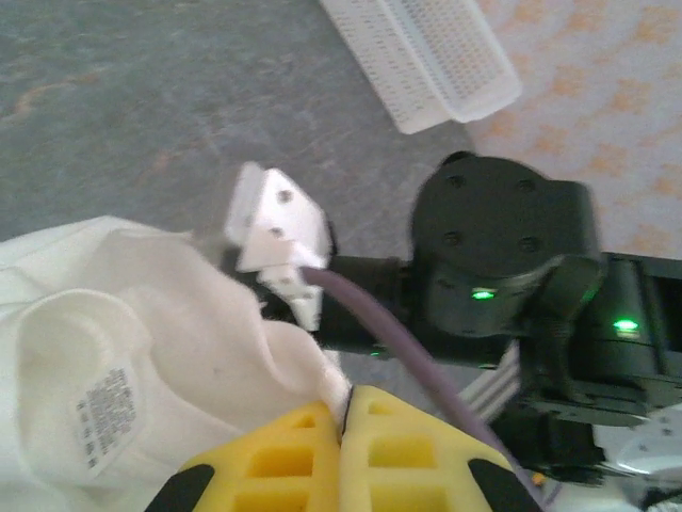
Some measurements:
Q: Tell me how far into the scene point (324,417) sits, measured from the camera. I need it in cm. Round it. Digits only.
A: 8
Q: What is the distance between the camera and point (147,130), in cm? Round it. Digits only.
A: 40
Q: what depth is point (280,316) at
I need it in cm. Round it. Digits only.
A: 22
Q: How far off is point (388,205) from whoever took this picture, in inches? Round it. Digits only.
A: 22
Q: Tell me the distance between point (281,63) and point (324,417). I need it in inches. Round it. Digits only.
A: 21
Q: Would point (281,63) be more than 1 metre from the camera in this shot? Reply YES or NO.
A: NO
